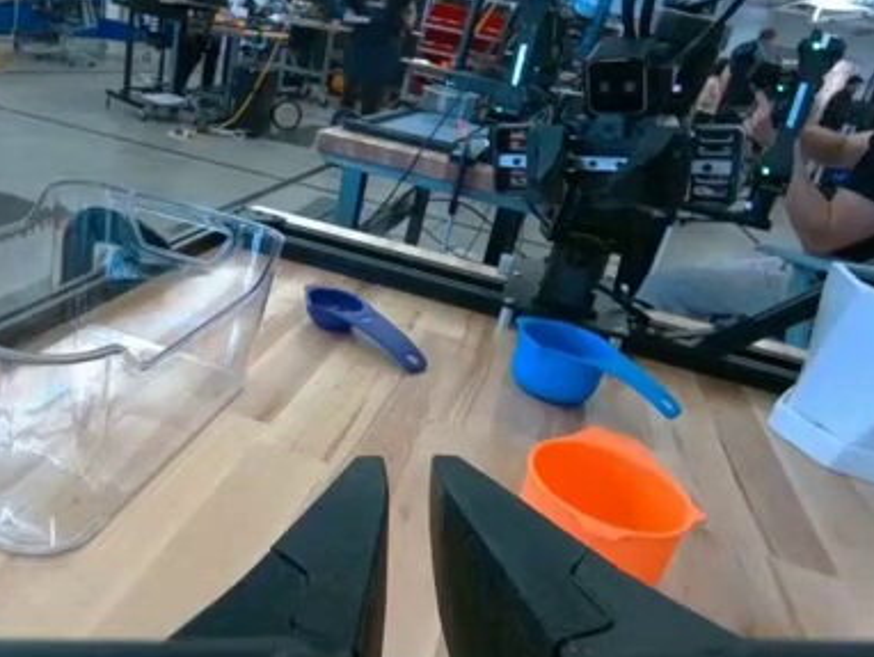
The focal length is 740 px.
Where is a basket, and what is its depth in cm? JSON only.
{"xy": [14, 360], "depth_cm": 28.8}
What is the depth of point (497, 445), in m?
0.51
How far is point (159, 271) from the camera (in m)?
0.67
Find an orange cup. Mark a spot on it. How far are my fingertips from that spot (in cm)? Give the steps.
Where the fingertips would meet: pixel (417, 493), depth ≈ 11.0 cm
Orange cup: pixel (600, 486), depth ≈ 41.5 cm
Forward = object depth - fingertip depth = 41.5 - 11.0 = 30.5 cm
Right of the fingertips ≈ 13.1 cm
Down from the fingertips ≈ 5.0 cm
Straight-line distance = √(forward² + right² + down²) = √(30.5² + 13.1² + 5.0²) = 33.6 cm
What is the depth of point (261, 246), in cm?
48.8
